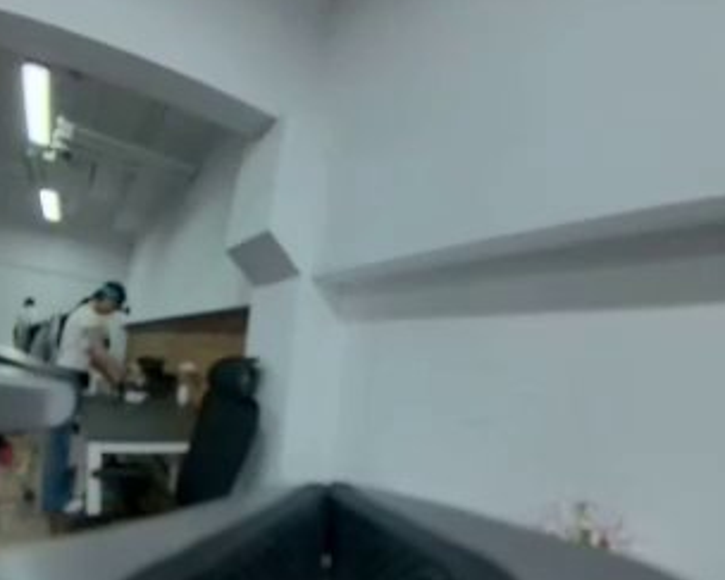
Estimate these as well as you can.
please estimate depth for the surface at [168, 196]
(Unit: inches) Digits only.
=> 161.9
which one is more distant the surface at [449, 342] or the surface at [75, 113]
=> surface at [75, 113]
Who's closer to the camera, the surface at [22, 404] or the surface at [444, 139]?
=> surface at [22, 404]
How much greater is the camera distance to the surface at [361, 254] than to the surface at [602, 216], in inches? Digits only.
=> 19.1
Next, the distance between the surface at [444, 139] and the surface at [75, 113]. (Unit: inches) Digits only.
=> 139.7
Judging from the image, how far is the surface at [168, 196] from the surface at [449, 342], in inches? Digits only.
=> 170.8
